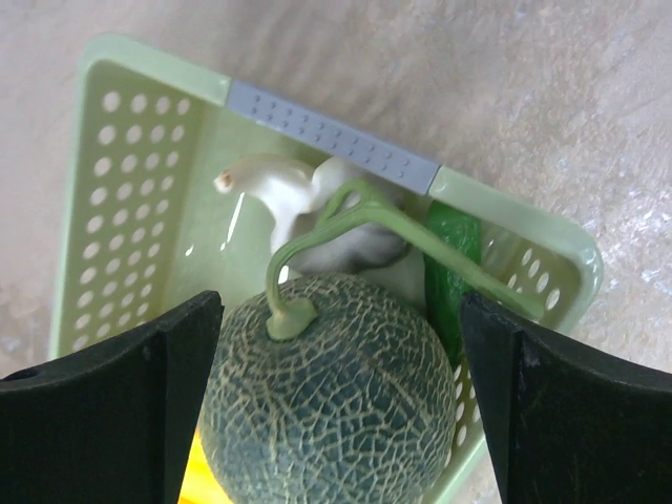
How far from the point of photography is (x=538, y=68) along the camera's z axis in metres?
0.192

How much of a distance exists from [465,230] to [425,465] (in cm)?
10.0

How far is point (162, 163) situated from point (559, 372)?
0.701ft

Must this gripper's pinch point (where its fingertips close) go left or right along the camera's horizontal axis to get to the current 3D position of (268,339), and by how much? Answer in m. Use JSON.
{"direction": "left", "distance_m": 0.029}

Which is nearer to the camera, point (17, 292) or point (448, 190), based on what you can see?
point (448, 190)

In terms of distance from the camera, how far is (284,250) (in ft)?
0.528

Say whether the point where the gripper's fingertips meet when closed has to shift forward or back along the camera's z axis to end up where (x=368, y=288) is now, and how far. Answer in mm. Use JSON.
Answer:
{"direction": "forward", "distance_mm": 35}

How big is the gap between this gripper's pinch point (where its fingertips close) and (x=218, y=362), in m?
0.058

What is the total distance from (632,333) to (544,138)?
0.115 meters

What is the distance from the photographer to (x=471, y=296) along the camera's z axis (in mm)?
139

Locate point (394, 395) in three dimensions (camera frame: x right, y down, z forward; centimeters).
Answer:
(1.9, 5.0, 14.9)

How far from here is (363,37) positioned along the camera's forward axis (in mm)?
207

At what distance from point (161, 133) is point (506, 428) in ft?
0.671

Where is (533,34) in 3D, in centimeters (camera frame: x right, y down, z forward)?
(8.8, -10.3, 18.8)

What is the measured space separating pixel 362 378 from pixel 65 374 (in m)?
0.096

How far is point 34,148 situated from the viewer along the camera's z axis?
281 mm

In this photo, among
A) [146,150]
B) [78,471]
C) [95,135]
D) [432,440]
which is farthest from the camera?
[146,150]

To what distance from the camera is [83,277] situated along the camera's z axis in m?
0.205

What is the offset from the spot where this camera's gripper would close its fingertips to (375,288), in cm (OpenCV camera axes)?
(1.6, -0.2, 3.8)

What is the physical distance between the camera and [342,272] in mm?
227

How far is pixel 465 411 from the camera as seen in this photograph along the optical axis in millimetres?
179

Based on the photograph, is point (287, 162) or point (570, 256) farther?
point (287, 162)

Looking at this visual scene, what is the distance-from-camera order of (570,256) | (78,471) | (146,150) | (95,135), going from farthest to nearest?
(146,150) > (95,135) > (570,256) > (78,471)

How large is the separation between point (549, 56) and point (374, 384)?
0.168 metres

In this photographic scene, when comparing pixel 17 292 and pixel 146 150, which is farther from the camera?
pixel 17 292

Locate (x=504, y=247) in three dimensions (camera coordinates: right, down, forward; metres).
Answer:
(0.085, -0.005, 0.215)

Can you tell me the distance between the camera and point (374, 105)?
215 mm
